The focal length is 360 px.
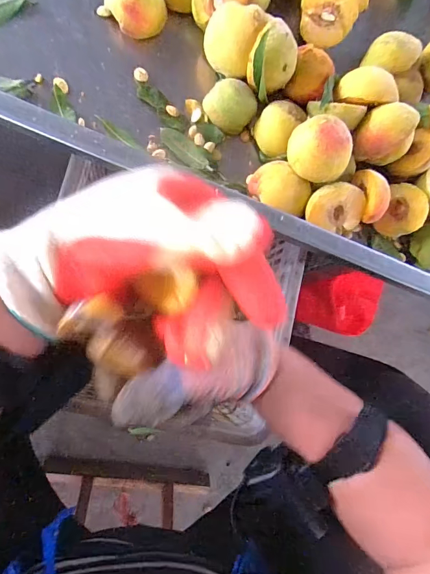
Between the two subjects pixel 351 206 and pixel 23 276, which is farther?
pixel 351 206

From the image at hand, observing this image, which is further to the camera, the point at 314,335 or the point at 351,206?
the point at 314,335

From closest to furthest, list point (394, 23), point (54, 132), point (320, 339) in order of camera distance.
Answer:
point (54, 132)
point (394, 23)
point (320, 339)

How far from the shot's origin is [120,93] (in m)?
0.38

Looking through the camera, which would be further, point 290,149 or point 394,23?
point 394,23

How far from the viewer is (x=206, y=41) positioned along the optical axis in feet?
1.26

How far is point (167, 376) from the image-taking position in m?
0.23

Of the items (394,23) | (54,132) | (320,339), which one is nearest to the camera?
(54,132)

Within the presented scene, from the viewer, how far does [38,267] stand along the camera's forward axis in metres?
0.21

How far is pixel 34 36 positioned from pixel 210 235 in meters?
0.33

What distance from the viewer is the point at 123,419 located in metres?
0.22

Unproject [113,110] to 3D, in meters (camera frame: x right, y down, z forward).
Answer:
(-0.104, -0.180, 0.373)

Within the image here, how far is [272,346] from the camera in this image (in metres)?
0.27

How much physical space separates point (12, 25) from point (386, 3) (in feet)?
1.50

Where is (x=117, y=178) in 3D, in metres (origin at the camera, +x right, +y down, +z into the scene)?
(-0.057, -0.062, 0.211)

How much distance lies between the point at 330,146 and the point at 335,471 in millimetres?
283

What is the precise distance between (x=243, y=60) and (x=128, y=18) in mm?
121

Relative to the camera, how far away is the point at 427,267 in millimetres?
429

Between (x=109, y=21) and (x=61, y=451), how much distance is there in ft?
2.30

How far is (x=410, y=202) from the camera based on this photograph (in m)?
0.40

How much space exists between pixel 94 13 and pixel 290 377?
413 mm

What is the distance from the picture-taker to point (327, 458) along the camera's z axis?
26.9 centimetres

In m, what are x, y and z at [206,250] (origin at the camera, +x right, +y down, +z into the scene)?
(-0.005, -0.019, 0.187)
